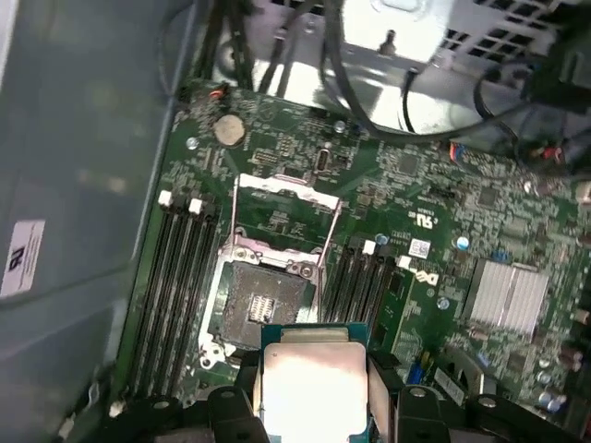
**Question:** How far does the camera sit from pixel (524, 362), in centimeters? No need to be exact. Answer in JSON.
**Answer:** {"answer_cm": 25}

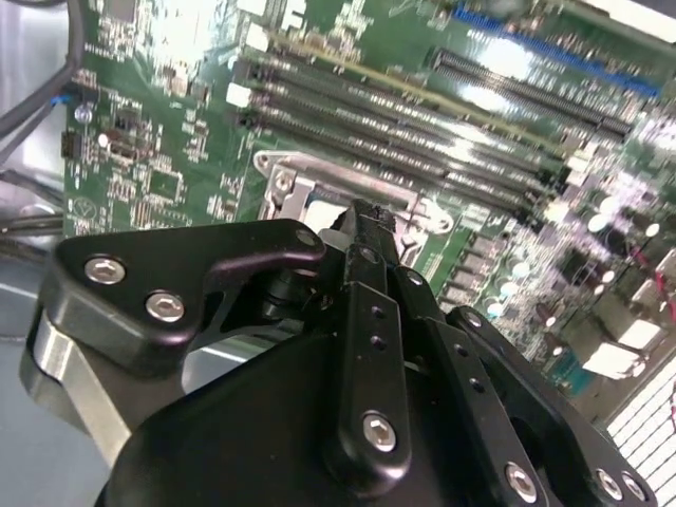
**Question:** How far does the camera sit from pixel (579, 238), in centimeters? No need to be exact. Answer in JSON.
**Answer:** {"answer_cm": 21}

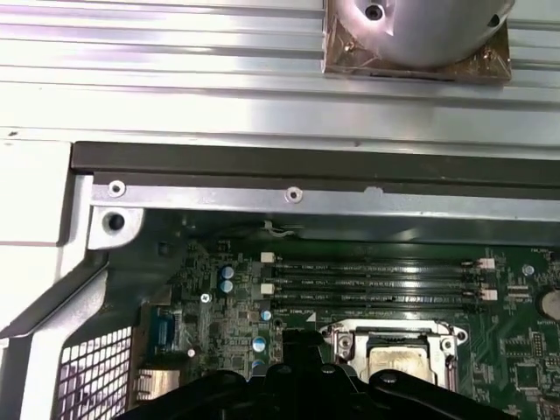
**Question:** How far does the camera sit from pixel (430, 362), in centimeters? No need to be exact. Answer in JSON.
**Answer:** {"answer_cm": 23}

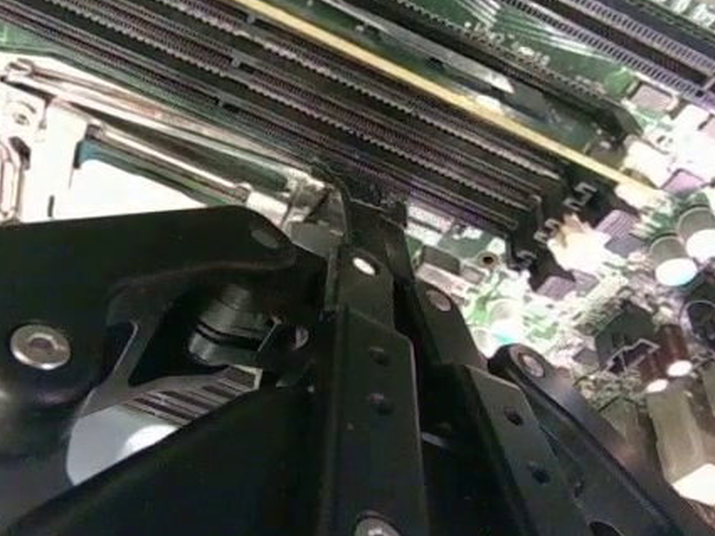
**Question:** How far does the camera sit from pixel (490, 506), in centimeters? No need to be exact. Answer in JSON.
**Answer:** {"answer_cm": 8}

